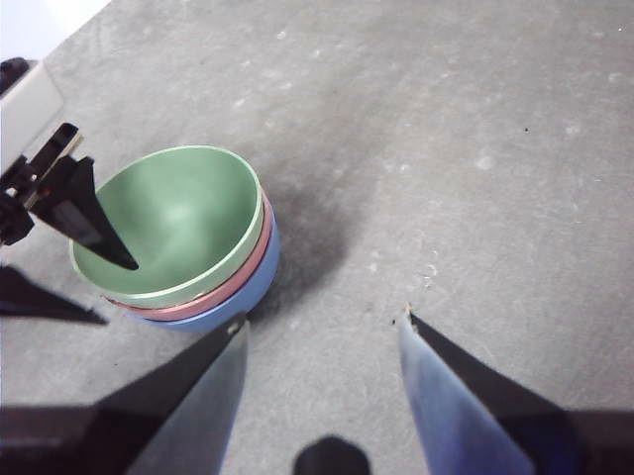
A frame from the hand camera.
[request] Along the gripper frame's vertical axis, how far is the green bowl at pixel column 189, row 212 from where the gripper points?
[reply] 5.9 cm down
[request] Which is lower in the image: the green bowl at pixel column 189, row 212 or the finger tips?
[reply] The finger tips
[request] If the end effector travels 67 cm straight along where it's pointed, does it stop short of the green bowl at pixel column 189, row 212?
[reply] No
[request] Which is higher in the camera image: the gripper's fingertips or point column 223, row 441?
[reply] The gripper's fingertips
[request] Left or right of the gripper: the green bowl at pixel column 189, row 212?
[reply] left
